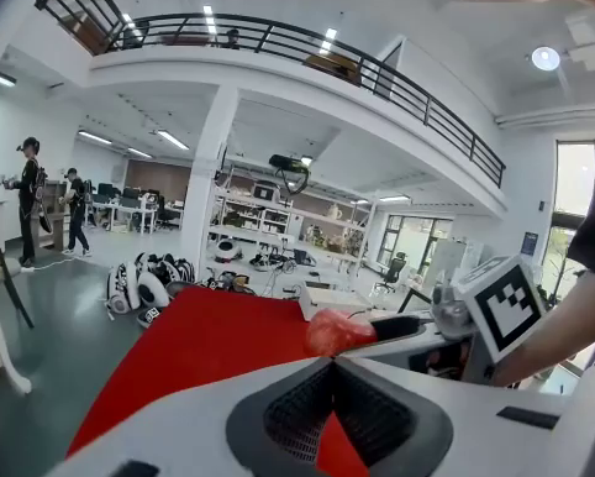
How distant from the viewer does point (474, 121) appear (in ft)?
8.623

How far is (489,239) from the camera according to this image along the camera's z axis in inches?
113.70

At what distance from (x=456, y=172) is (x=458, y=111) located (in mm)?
1632

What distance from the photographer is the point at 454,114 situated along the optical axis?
238.4 cm

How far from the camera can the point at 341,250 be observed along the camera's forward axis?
2.457 m

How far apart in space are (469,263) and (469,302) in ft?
14.948

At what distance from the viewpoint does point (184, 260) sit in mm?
2000

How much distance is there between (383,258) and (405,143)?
157.12 inches

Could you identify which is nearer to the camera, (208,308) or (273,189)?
(208,308)

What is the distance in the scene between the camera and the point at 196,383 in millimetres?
269

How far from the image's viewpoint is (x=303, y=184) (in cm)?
211.6

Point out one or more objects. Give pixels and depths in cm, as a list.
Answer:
- apple (333, 331): 16.4 cm

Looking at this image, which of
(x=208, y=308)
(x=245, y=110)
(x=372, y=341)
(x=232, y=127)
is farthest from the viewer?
(x=232, y=127)

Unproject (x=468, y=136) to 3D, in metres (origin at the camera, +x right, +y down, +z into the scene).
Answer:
(3.152, -2.136, 2.527)

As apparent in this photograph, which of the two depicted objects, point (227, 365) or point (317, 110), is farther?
point (317, 110)

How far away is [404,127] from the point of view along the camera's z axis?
6.886 ft

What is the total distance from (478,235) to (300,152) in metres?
4.639

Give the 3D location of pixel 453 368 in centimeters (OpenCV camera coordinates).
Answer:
(13.0, 10.9, 10.0)
